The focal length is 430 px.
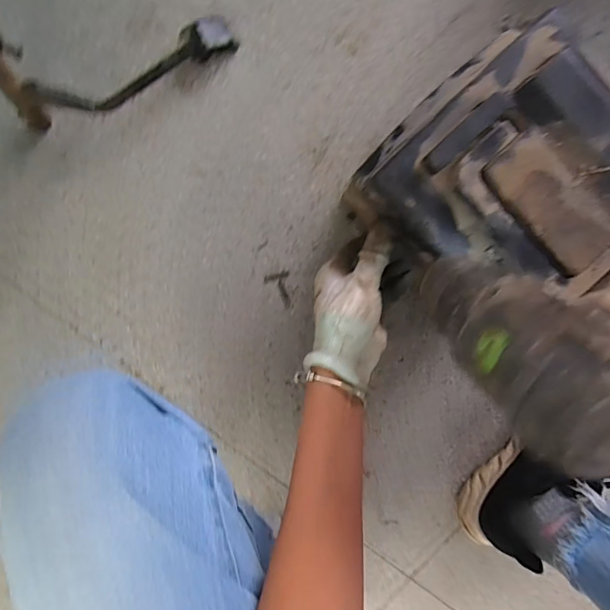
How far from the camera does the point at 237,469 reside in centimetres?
49.2

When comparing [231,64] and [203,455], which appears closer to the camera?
[203,455]

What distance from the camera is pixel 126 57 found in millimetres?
423

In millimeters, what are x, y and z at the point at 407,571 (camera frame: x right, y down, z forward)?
(123, 320, 520)

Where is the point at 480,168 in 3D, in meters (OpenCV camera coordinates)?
(0.111, -0.086, 0.275)

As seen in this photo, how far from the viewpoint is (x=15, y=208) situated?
43.1 cm

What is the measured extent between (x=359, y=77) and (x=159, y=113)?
0.204m

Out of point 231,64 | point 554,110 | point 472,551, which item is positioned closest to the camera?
point 554,110

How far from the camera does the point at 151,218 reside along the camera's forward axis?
0.444 meters

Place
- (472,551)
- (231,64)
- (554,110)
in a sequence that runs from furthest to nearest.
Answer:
(472,551), (231,64), (554,110)

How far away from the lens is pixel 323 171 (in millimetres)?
452

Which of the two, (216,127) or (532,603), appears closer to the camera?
(216,127)

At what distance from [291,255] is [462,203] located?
8.50 inches

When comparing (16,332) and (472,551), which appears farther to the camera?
(472,551)

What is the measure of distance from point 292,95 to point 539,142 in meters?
0.257

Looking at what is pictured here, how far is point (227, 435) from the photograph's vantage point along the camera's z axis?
487 mm

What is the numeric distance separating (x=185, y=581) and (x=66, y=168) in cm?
38.6

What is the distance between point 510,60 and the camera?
0.280m

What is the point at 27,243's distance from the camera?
0.436 meters

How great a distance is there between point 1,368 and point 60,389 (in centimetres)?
26.2

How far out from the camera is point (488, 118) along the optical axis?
0.272 m

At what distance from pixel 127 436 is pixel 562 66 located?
34.4 cm

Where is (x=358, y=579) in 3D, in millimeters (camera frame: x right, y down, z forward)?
(35, 179, 280)
